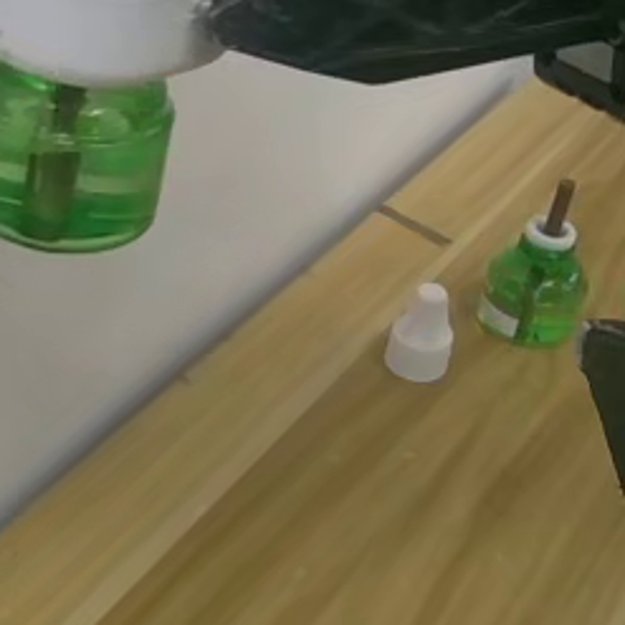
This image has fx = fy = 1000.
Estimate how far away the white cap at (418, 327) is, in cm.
42.7
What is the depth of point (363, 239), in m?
0.515
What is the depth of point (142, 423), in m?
0.410
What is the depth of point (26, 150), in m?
0.182
